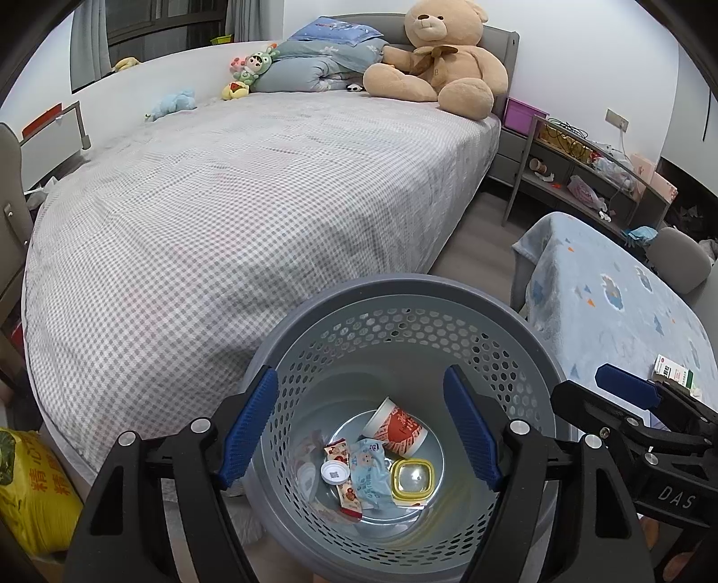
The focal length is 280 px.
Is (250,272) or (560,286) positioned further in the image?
(560,286)

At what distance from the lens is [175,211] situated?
23.2 centimetres

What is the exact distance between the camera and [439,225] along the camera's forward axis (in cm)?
59.8

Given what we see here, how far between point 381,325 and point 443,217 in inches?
16.65

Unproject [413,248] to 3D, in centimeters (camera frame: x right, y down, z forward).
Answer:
(9.2, -10.0, 46.9)

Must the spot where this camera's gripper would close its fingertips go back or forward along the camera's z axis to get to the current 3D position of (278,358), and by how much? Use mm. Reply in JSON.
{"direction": "forward", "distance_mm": 76}

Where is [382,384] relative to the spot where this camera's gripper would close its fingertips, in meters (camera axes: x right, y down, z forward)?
(0.029, 0.071, 0.229)

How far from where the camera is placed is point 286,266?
22.8 centimetres

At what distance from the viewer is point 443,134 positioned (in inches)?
21.09

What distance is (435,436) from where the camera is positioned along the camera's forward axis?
381mm

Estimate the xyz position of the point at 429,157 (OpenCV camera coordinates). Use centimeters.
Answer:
(12.2, -26.3, 42.9)

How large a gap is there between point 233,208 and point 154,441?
0.228 m

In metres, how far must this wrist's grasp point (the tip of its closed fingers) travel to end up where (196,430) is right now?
0.080

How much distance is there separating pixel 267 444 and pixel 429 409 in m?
0.258

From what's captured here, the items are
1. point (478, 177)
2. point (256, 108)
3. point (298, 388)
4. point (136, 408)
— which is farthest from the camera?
point (478, 177)

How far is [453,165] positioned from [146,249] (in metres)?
0.609

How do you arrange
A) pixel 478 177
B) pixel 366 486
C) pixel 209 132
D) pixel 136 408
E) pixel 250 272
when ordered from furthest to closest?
pixel 478 177 → pixel 209 132 → pixel 366 486 → pixel 250 272 → pixel 136 408

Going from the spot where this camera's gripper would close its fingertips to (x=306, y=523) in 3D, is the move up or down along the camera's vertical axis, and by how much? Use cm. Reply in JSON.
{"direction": "down", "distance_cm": 11.7}

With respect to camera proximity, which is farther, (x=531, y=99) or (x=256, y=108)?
(x=531, y=99)

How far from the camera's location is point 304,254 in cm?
24.4

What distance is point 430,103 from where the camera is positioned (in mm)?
996

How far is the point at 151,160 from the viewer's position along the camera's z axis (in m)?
0.367

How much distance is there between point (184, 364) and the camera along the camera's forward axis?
0.535 ft

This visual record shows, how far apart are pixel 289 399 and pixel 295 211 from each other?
0.176 meters

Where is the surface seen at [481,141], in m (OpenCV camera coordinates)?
(0.433, -0.589, 0.790)

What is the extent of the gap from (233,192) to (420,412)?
1.242 feet

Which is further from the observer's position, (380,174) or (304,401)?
(380,174)
